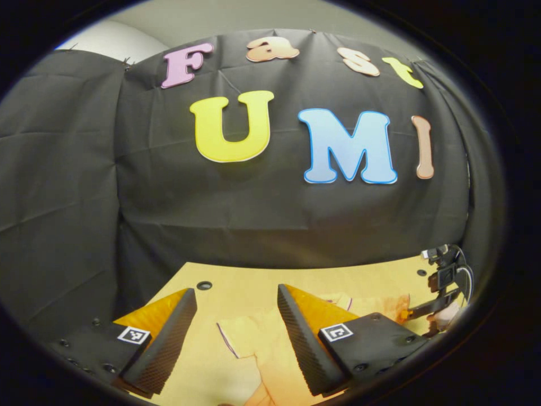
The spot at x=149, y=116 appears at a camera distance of 0.591 metres.
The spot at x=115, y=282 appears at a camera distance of 0.557 metres.
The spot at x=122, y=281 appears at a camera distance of 0.606 metres.
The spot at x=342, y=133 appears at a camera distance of 0.562 metres.
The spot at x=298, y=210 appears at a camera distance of 0.648 metres.
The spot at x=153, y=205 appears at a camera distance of 0.669 metres.
